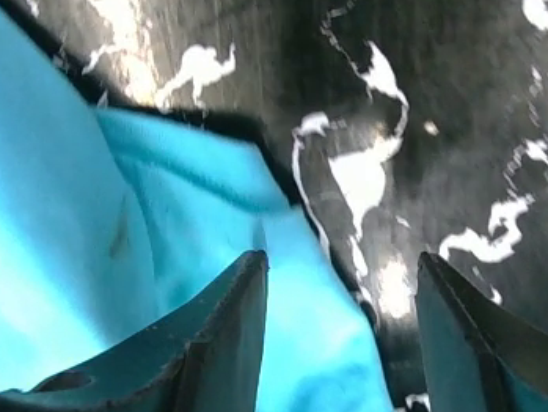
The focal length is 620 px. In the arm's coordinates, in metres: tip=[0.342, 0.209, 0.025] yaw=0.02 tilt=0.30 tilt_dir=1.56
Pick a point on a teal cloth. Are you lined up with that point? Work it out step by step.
Teal cloth: at (21, 224)
Spot straight below the gripper: (339, 220)
Gap right in the picture ≈ -0.062 m
Gap up in the picture ≈ 0.026 m
Picture right, in the arm's axes = (cos(yaw), sin(yaw)) = (cos(0.02), sin(0.02)) = (1.000, 0.020)
Picture up, in the arm's axes = (-sin(yaw), cos(yaw)) = (-0.020, 1.000)
Move = gap right × picture right + gap up × picture up = -0.062 × (1.000, 0.020) + 0.026 × (-0.020, 1.000) = (-0.063, 0.025) m
Goal = tip + move = (0.342, 0.209) + (-0.063, 0.025) = (0.279, 0.234) m
Length of the move = √((-0.063)² + 0.025²) = 0.068 m
Lined up (within 0.02 m)? 0.068 ≥ 0.02, so no
